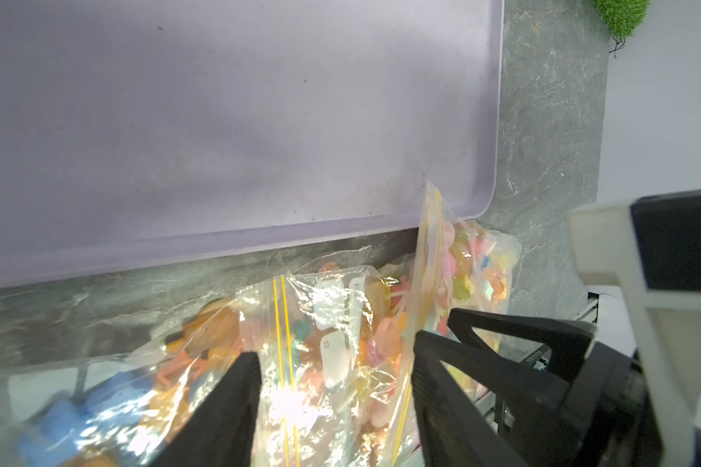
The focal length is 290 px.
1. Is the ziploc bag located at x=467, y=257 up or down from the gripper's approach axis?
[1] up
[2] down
[2] down
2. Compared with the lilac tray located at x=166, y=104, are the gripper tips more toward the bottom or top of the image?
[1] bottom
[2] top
[1] bottom
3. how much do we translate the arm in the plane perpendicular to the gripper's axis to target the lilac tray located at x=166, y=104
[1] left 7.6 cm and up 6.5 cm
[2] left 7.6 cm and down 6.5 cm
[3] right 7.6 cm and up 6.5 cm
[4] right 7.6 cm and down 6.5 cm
[1] left 7.6 cm and up 6.5 cm
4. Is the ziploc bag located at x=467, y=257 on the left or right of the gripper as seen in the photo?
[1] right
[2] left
[1] right
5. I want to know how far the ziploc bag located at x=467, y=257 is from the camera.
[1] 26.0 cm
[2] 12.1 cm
[1] 26.0 cm
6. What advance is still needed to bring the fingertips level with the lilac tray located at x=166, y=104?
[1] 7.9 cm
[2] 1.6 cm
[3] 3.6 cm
[1] 7.9 cm
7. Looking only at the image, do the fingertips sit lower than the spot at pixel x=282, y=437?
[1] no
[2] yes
[1] no
